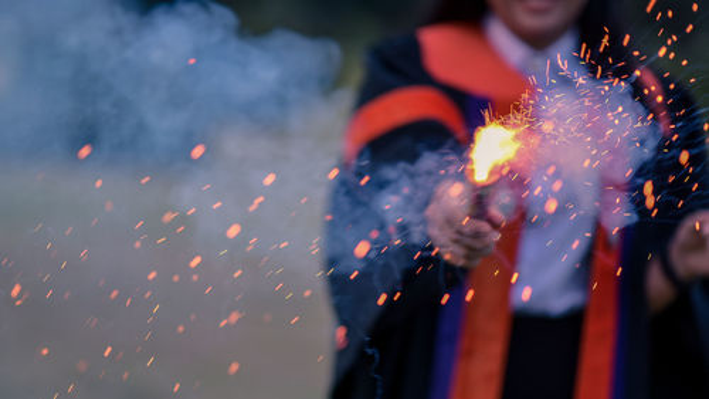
Q1. Estimate depth: the white collared shirt at (563, 225). [cm] Reply in plain English.
A1. In camera coordinates, the white collared shirt at (563, 225) has a depth of 175 cm.

Q2. how far the gown sleeve at (387, 209) from the white collared shirt at (563, 225)
[cm] Reply in plain English.
A2. The 3D distance between the gown sleeve at (387, 209) and the white collared shirt at (563, 225) comes to 28 cm.

